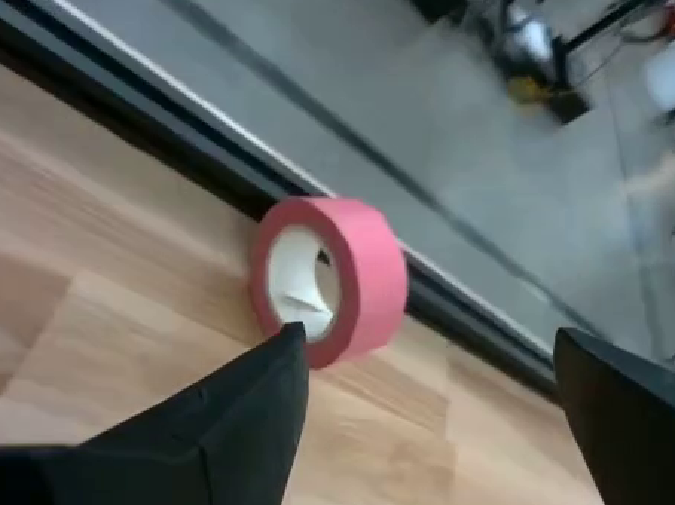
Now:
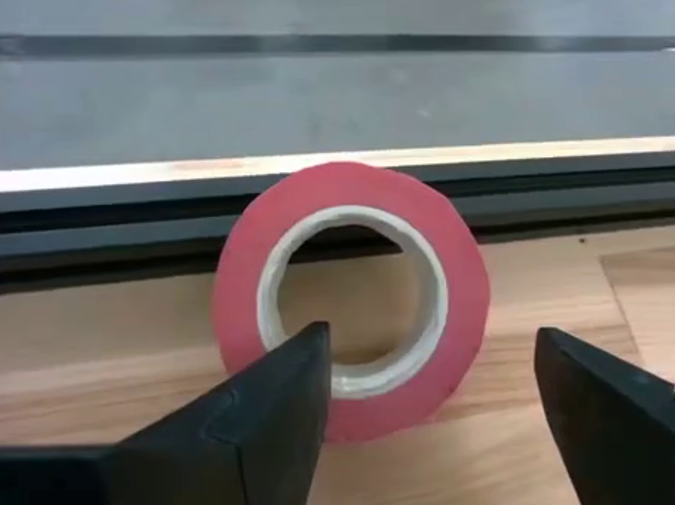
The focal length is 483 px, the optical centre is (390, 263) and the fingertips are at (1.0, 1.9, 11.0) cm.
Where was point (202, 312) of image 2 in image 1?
[236, 240]
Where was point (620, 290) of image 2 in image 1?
[450, 381]
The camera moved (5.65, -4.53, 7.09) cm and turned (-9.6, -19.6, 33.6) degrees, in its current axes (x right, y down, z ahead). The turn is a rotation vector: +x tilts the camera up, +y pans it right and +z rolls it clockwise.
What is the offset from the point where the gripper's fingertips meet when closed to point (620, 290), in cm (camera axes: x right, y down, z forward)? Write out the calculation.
Match in image 1: (450, 381)
Lens distortion: small
With the camera's turn undone = (450, 381) rotated by (9.6, 19.6, -33.6) degrees = (660, 202)
Parallax in y = 202 - 290 = -88 px
Pixels from centre = 202 - 263 = -61 px
Depth = (focal length * move down - pixels from centre * move ahead) / parallax = (483 * (-4.53) - (-61) * 7.09) / (-88) = (-2187.99 - (-432.49)) / (-88) = -1755.5 / (-88) = 19.9 cm
Right of the camera = (x - centre x) * depth / focal length = (620 - 390) * 19.9 / 483 = 9.5 cm
Down from the camera = (y - centre y) * depth / focal length = (290 - 263) * 19.9 / 483 = 1.1 cm
Offset = (right, down, depth) - fingertips = (9.5, 1.1, 19.9) - (1.0, 1.9, 11.0) = (8.5, -0.8, 8.9) cm
Between the fingers? no
